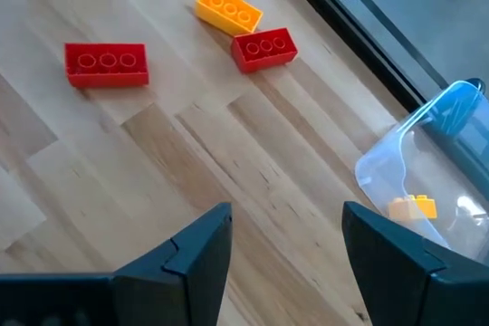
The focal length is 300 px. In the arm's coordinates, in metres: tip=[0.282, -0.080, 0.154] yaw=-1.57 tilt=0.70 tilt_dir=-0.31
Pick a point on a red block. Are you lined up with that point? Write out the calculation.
Red block: pixel (105, 64)
Where the gripper would land if it went straight down: (226, 238)
Error right in the picture ≈ -0.117 m
Error up in the picture ≈ 0.143 m
Picture right, in the arm's axes = (cos(yaw), sin(yaw)) = (cos(-1.57), sin(-1.57)) = (0.001, -1.000)
Picture up, in the arm's axes = (-sin(yaw), cos(yaw)) = (1.000, 0.001)
Move = error right × picture right + error up × picture up = -0.117 × (0.001, -1.000) + 0.143 × (1.000, 0.001) = (0.143, 0.117) m
Target = tip + move = (0.282, -0.080) + (0.143, 0.117) = (0.425, 0.037) m
Distance to move = √(0.143² + 0.117²) = 0.185 m
Lined up (within 0.02 m)? 0.185 ≥ 0.02, so no
